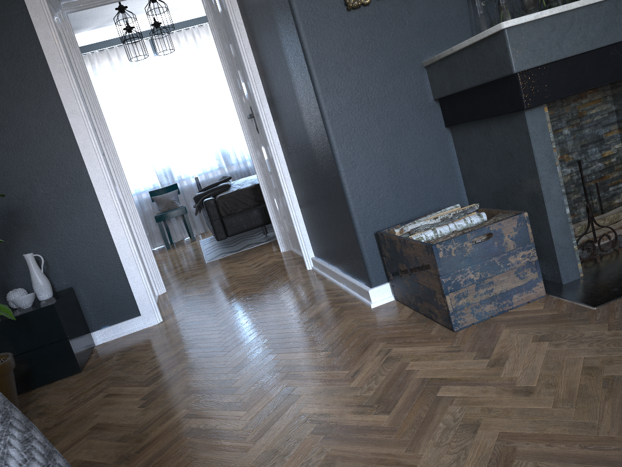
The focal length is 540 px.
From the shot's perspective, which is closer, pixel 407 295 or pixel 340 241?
pixel 407 295

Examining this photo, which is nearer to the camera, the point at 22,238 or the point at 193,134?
the point at 22,238

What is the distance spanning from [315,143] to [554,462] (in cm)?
178

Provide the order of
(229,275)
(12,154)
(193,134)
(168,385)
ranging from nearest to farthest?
(168,385) → (12,154) → (229,275) → (193,134)

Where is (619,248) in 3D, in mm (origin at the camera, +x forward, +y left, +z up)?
(2208, -1266, -26)

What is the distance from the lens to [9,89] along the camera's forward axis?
3024mm

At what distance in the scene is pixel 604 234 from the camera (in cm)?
221

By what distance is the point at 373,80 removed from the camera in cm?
234

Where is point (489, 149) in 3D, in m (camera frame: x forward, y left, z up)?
(2.20, -0.73, 0.38)

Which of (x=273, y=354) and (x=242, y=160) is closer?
(x=273, y=354)

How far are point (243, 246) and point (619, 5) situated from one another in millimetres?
3980

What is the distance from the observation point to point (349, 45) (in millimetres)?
2294

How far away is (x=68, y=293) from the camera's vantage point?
3014 mm

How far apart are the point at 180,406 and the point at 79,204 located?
5.56 feet

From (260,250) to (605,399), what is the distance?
12.3 feet

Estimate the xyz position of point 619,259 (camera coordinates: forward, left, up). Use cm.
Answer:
(210, -120, -7)

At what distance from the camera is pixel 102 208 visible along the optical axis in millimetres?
3170

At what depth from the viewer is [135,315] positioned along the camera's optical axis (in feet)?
10.9

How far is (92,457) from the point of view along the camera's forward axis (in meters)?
1.79

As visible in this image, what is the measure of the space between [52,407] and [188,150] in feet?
19.3

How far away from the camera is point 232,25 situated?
10.7 feet

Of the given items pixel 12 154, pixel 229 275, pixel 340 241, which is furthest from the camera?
pixel 229 275

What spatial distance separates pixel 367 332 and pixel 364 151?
784 millimetres
